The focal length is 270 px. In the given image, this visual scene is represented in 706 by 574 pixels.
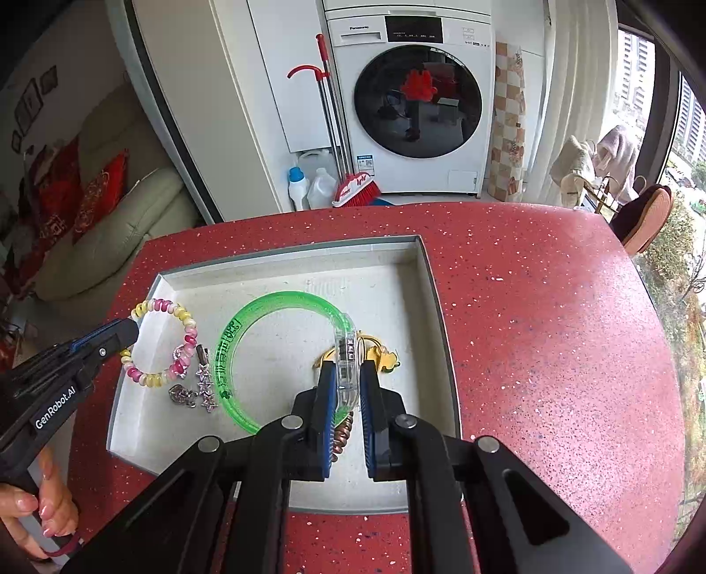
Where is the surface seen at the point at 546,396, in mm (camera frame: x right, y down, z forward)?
(162, 76, 165)

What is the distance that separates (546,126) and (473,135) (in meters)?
0.330

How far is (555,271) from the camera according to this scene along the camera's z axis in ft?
0.745

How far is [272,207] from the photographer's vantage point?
3.136 ft

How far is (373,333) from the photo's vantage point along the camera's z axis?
0.221 m

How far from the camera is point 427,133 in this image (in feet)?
2.965

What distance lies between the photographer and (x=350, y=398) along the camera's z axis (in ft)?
0.395

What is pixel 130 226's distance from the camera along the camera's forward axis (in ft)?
2.000

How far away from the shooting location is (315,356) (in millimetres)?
217

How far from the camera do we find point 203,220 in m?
1.106

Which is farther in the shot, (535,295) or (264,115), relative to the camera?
(264,115)

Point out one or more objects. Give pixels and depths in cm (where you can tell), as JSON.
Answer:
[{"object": "tray", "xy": [435, 283]}, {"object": "green bangle", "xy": [274, 303]}, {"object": "red table", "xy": [552, 318], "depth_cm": 20.0}]

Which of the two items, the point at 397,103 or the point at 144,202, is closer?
the point at 144,202

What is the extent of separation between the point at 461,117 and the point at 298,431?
3.830 feet

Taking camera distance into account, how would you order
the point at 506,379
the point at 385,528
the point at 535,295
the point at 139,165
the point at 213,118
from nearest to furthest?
the point at 385,528, the point at 506,379, the point at 535,295, the point at 213,118, the point at 139,165

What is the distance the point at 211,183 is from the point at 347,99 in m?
0.599

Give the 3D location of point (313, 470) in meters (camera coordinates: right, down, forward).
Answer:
(-0.008, 0.044, 0.061)

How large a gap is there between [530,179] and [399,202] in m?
0.629
